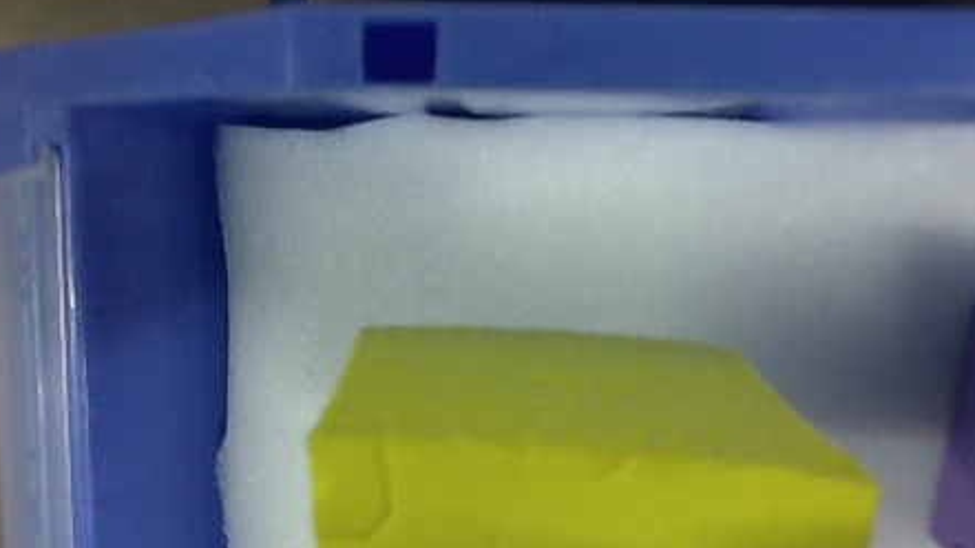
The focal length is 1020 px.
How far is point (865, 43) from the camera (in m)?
0.136
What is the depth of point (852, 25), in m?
0.136
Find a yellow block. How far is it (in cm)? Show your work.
Location: (582, 535)
Edge pixels: (317, 538), (869, 538)
Size in pixels = 869 − 317 = 552 px
True size ≈ 5.8 cm
Depth = focal length × true size / size in pixels = 1020 × 5.8 / 552 = 10.7 cm
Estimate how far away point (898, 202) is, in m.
0.243
